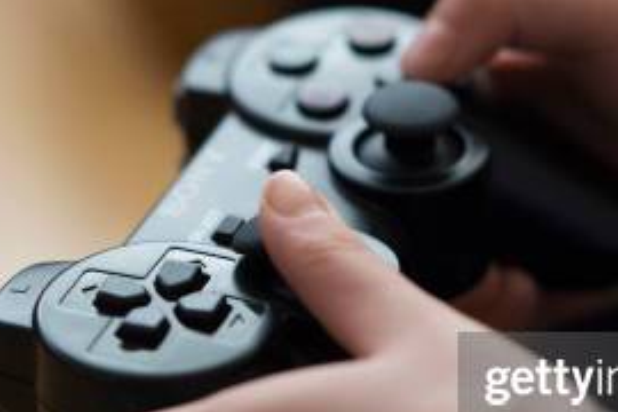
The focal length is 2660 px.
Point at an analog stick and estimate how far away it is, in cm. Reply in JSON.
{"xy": [410, 129], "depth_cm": 47.0}
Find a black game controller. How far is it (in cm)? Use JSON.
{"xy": [216, 252], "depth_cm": 44.6}
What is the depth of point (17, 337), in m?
0.435
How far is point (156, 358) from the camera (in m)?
0.424
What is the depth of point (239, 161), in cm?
48.1
